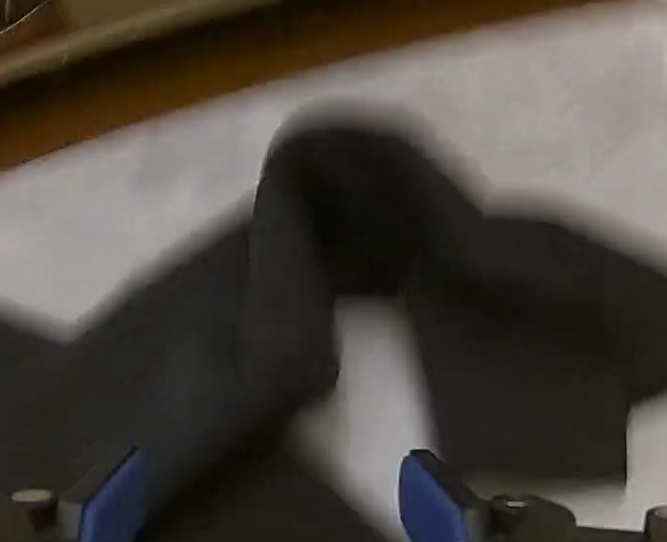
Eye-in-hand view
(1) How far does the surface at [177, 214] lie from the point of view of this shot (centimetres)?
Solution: 37.3cm.
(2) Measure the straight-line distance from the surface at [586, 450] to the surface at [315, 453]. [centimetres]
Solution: 9.5cm.
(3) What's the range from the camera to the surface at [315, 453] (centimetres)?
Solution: 23.2cm.
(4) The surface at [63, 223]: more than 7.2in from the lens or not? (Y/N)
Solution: Y.
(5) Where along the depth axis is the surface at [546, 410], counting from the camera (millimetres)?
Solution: 251mm.
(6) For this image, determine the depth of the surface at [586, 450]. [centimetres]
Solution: 23.5cm.
